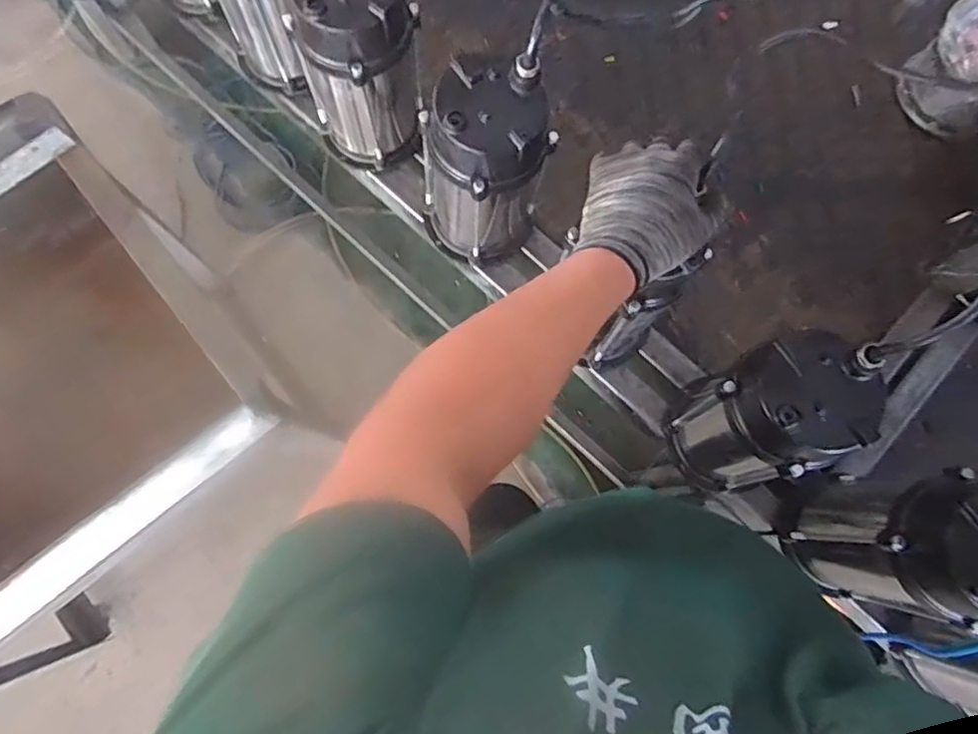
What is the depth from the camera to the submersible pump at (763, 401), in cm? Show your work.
Opposite edges: (691, 479), (880, 374)
Real size across the line of sight ~ 22.9 cm
Apparent size = sqrt((880 - 691)**2 + (479 - 374)**2) = 216 px
Focal length ~ 640 px
Distance from the camera = focal length * real size / apparent size = 640 * 22.9 / 216 = 67.9 cm
